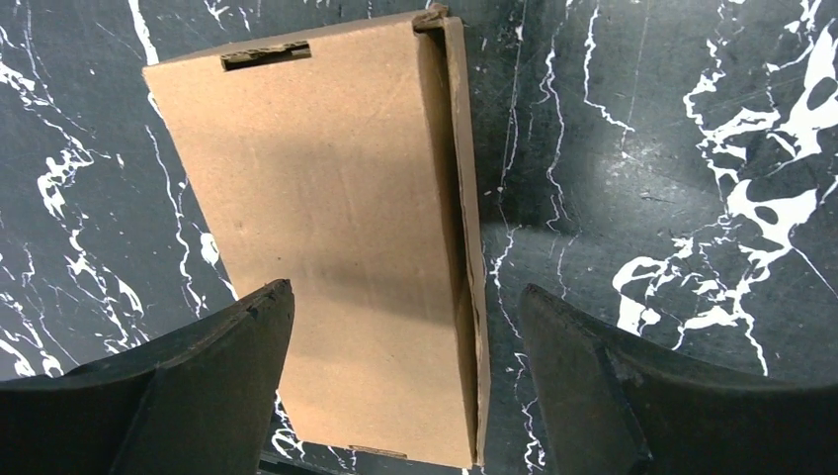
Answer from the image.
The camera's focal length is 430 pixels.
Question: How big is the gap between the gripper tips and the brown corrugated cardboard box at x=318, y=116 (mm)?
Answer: The gap is 64 mm.

